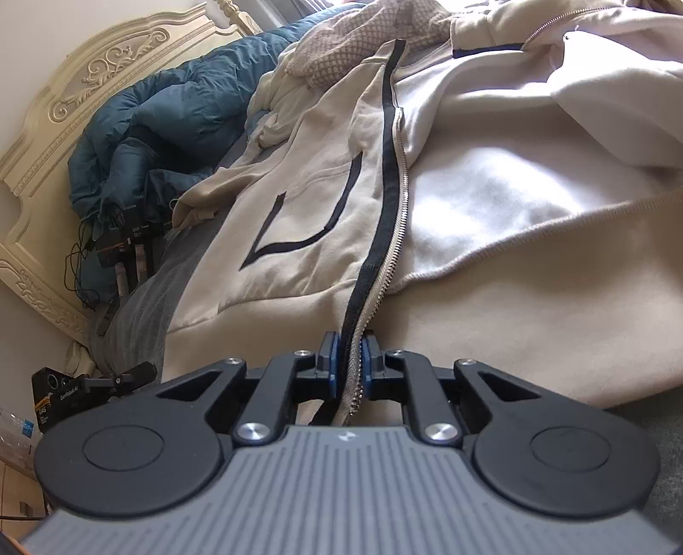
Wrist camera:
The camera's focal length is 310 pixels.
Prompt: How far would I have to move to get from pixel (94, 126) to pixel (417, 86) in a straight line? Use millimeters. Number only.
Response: 1091

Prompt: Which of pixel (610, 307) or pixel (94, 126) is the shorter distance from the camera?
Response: pixel (610, 307)

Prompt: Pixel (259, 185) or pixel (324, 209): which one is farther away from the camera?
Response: pixel (259, 185)

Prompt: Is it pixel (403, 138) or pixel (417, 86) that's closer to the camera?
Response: pixel (403, 138)

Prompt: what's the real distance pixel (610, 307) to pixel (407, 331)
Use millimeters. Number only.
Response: 104

